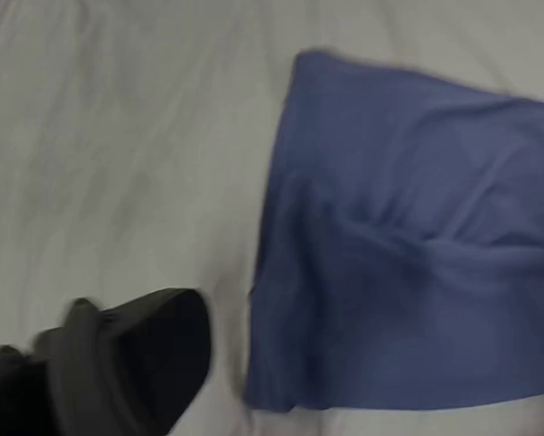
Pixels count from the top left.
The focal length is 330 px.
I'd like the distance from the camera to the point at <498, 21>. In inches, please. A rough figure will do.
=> About 17 inches from the camera.
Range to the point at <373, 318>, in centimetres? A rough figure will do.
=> The point at <373, 318> sits about 23 centimetres away.
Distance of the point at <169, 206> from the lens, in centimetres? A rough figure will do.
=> 27 centimetres or so.
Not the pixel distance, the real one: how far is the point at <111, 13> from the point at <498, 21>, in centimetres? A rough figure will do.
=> My estimate is 67 centimetres.
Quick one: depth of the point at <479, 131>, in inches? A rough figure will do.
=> About 12 inches.
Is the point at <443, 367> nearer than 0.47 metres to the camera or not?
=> Yes.
